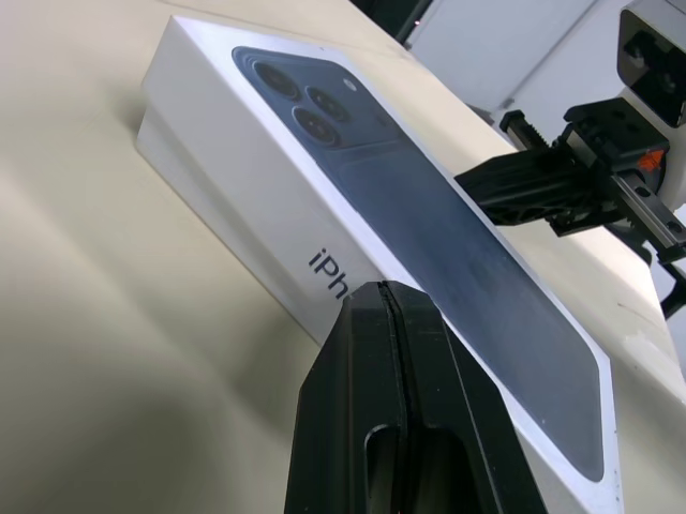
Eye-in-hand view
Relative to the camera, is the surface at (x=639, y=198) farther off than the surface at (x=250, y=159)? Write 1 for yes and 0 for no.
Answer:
1
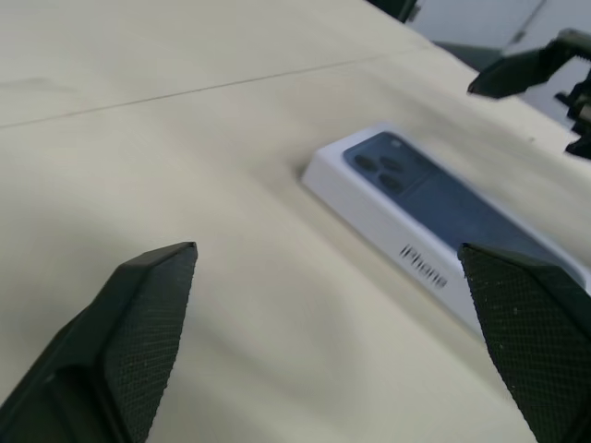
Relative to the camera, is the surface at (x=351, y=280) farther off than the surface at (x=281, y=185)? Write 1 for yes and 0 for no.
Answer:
0
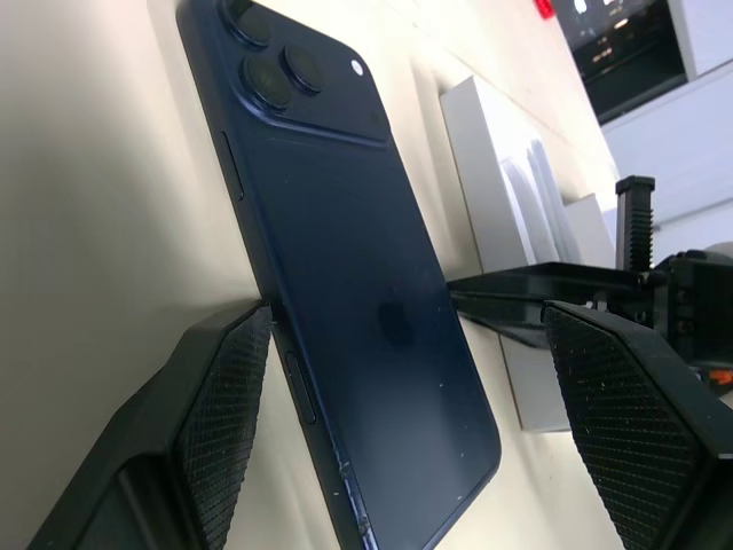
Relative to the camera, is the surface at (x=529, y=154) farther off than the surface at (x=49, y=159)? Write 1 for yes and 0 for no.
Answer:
1
